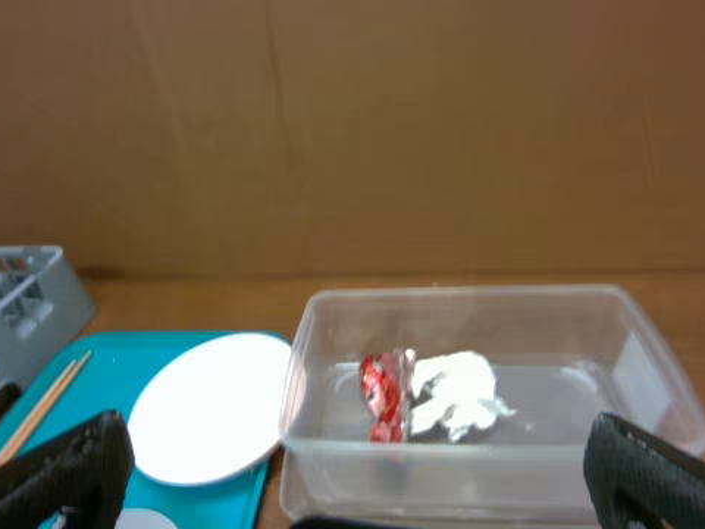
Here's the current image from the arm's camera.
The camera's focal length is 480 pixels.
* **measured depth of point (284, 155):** 23.9 inches
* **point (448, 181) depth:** 23.7 inches
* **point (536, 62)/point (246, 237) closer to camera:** Point (536, 62)
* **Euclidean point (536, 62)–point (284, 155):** 12.3 inches
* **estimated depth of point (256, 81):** 21.9 inches
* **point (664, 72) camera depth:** 19.8 inches
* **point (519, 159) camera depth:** 22.7 inches
